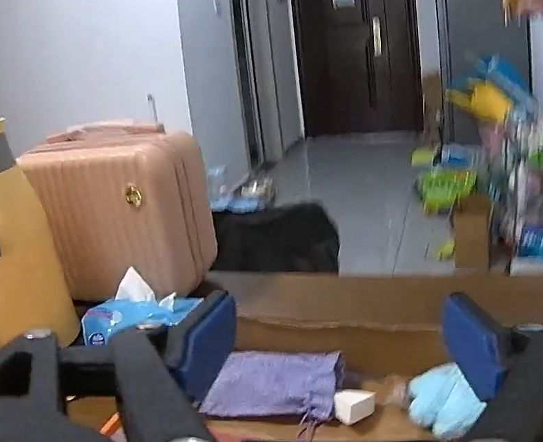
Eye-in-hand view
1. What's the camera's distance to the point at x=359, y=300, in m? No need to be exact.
0.66m.
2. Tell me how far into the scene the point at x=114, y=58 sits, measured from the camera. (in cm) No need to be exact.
287cm.
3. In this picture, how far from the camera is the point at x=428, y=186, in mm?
2747mm.
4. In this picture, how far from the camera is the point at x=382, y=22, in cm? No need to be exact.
432cm.
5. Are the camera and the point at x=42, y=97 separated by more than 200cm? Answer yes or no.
Yes.
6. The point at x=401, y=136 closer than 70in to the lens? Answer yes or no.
No.
